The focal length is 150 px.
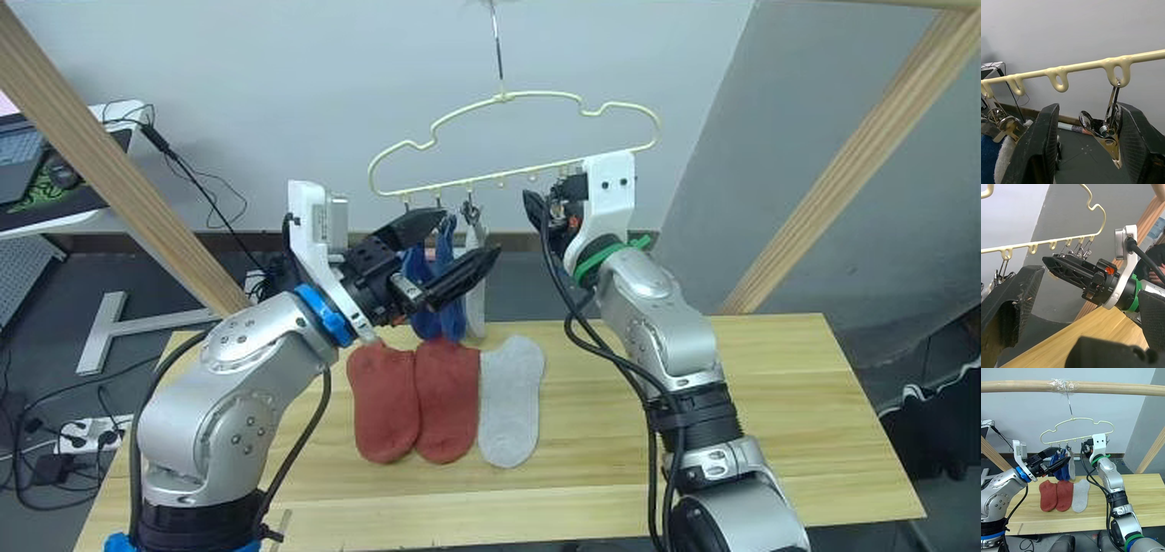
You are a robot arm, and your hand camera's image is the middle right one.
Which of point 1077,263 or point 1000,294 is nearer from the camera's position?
point 1000,294

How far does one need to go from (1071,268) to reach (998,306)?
12.5 cm

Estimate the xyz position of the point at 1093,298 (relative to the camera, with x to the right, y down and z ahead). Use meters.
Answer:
(0.026, 0.028, 0.189)

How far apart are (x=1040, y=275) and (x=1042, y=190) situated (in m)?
0.857

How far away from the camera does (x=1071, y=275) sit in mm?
180

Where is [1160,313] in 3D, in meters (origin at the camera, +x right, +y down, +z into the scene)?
(0.046, 0.020, 0.076)

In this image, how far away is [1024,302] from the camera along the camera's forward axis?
6.5 cm

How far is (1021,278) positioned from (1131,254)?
13.4 centimetres

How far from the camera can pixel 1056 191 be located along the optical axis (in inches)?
31.98

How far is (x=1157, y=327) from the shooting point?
0.077 metres

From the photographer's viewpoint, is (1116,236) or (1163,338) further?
(1116,236)

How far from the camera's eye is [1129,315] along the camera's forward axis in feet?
0.673

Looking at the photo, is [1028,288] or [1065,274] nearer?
[1028,288]

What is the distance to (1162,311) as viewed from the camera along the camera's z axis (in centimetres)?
7.4

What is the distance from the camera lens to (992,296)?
65 millimetres

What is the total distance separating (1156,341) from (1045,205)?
910 mm

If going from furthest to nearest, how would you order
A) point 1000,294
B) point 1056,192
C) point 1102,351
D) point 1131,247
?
1. point 1056,192
2. point 1131,247
3. point 1000,294
4. point 1102,351

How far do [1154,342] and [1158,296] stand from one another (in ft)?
0.084

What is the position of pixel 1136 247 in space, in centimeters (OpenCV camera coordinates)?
(6.6, -3.0, 15.3)

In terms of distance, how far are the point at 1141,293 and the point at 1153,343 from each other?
0.117 ft

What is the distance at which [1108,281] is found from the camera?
17.9 cm

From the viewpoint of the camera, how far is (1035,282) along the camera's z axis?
79 mm

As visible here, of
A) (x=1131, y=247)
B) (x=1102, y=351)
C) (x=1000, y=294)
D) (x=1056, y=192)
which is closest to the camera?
(x=1102, y=351)
